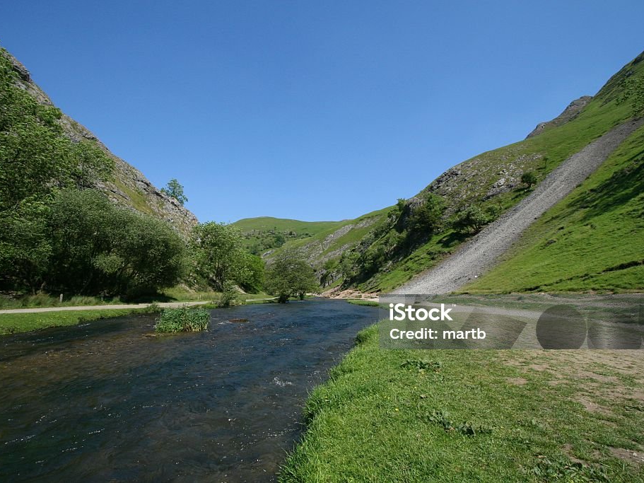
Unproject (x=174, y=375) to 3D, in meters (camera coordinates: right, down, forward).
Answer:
(-7.69, 6.97, 14.89)

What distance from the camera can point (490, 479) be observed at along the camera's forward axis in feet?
18.7

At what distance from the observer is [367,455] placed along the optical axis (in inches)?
269

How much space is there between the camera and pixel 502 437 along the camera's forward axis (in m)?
7.14

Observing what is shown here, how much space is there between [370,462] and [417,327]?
1894 cm

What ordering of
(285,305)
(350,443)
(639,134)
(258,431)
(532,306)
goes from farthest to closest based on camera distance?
(639,134), (285,305), (532,306), (258,431), (350,443)

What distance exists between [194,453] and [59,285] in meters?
48.3

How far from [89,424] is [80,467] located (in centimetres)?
271

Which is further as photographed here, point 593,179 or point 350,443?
point 593,179

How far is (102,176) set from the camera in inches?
2457

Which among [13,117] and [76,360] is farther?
[13,117]

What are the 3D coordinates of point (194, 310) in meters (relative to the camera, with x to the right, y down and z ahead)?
(-13.07, 7.10, 29.30)

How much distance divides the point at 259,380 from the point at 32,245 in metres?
34.7

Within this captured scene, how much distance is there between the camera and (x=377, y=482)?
5850mm

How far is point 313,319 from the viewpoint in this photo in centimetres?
3735

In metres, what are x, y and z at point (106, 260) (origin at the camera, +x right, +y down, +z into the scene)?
(-31.66, 2.83, 41.37)

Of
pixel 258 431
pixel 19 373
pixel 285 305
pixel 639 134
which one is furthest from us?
pixel 639 134

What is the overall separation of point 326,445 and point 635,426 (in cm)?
739

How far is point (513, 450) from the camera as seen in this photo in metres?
6.59

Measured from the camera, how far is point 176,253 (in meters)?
51.1

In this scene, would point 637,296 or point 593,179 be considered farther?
point 593,179

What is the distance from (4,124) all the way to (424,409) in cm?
5615

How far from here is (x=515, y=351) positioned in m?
15.5
